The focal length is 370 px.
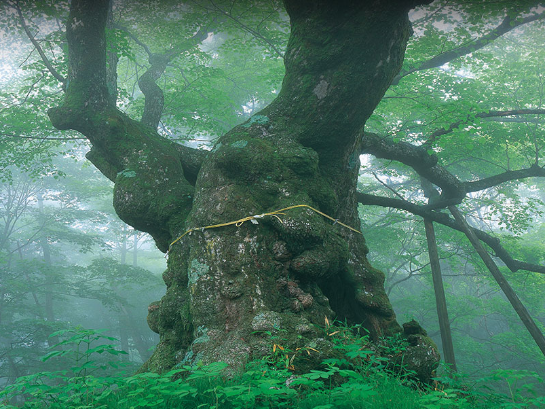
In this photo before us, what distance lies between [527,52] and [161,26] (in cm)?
1150

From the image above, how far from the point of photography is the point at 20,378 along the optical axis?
1.76 meters

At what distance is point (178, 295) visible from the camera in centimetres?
346

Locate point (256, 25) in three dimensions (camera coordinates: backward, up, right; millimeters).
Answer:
(-7538, 3615, -353)

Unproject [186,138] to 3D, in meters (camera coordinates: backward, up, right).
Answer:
(-7.38, 1.32, -1.74)

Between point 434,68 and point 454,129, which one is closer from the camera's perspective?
point 454,129

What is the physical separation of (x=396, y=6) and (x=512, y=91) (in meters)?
7.55

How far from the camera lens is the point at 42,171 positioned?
7.44 meters

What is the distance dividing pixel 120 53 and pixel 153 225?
4.10 metres

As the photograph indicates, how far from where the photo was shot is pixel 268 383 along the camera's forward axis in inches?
65.3

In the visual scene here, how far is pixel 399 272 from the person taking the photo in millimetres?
19631

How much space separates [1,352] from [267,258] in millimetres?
13850

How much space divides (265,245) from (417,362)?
4.90ft

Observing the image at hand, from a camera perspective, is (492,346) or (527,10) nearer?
(527,10)

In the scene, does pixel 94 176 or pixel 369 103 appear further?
pixel 94 176

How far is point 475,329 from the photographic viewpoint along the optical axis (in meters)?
18.8

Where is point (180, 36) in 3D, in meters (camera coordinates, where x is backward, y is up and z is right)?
(-7.90, 3.63, -2.00)

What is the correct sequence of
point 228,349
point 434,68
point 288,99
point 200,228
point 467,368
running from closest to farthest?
point 228,349
point 200,228
point 288,99
point 434,68
point 467,368

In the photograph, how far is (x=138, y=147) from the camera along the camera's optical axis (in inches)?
179

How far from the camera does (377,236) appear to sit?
11784 mm

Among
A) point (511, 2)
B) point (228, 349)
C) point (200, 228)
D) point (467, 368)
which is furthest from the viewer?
point (467, 368)

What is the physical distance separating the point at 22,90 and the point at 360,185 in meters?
9.79

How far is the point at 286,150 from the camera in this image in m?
3.87
